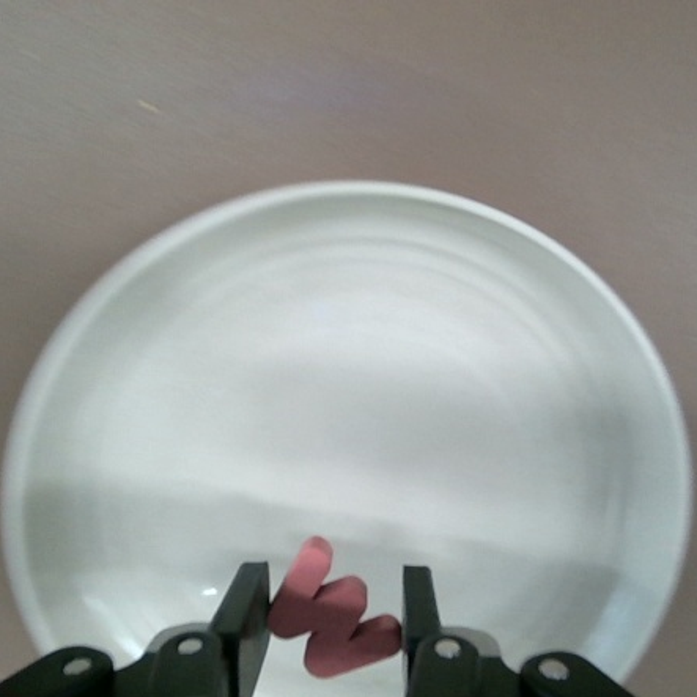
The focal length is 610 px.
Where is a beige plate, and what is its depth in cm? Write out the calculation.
Position in the image: (345, 361)
Edges: (15, 415), (684, 436)
Span in pixels = sqrt((684 - 15)^2 + (436 - 415)^2) = 669 px
Actual span ≈ 18.9 cm
Depth = focal length * actual span / span in pixels = 610 * 18.9 / 669 = 17.2 cm
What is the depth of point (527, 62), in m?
0.179
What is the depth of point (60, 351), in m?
0.161
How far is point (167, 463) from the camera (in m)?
0.188
